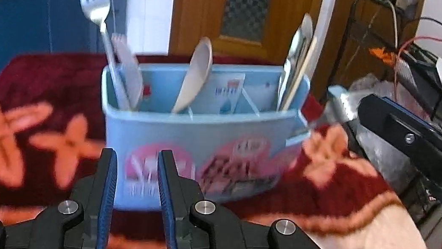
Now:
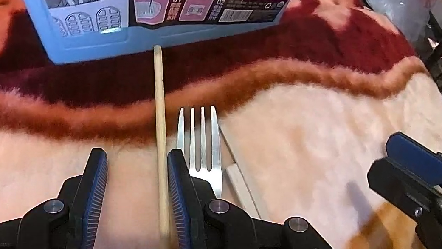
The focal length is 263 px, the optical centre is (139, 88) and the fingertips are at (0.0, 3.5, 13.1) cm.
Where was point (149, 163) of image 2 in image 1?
out of view
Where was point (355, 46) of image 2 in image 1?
[331, 198]
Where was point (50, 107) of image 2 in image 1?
[114, 238]
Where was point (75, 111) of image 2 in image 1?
[131, 243]
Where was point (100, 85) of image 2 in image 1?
[149, 227]
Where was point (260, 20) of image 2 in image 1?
[259, 187]
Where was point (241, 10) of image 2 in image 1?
[247, 184]
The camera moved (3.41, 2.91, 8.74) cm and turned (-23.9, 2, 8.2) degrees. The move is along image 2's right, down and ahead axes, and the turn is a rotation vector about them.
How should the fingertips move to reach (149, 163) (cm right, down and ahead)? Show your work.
In image 1: out of view, so can't triangulate
Depth ≈ 12.5 cm
Right of the camera = (x - centre x) · depth / focal length = (149 - 139) · 12.5 / 263 = 0.5 cm
Down from the camera = (y - centre y) · depth / focal length = (163 - 88) · 12.5 / 263 = 3.6 cm
From the fingertips = (right, down, depth) - fingertips = (0.5, 3.6, 12.5) - (0.0, 3.5, 13.1) = (0.5, 0.1, -0.6) cm
Would closing now pinch that exact spot? yes
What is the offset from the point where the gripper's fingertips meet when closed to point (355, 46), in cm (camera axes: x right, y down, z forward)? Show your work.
In image 1: (331, 198)
Lens distortion: too large to triangulate
Depth ≈ 17.1 cm
Right of the camera ≈ 19.0 cm
Down from the camera ≈ -3.7 cm
From the fingertips = (right, down, depth) - fingertips = (19.0, -3.7, 17.1) - (0.0, 3.5, 13.1) = (19.0, -7.2, 4.0) cm
Would closing now pinch that exact spot? no
